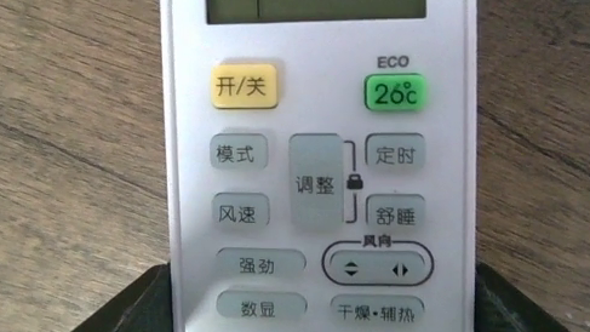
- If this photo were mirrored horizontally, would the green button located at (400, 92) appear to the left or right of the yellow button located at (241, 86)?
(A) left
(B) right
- A
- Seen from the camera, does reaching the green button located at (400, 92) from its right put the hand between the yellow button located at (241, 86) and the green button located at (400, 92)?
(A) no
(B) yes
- A
